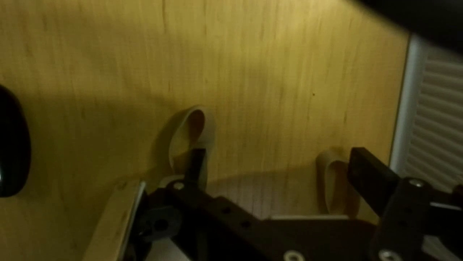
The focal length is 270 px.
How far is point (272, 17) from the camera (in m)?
0.139
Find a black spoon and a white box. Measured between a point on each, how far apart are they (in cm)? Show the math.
Black spoon: pixel (12, 145), depth ≈ 12.9 cm
White box: pixel (430, 119), depth ≈ 14.7 cm
Gap in the image plane ≈ 21.7 cm
Depth gap = 14.7 - 12.9 = 1.8 cm
Distance = √(gap in the image plane² + depth gap²) = √(21.7² + 1.8²) = 21.8 cm
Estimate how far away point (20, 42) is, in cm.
12.7
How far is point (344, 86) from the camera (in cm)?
15.7
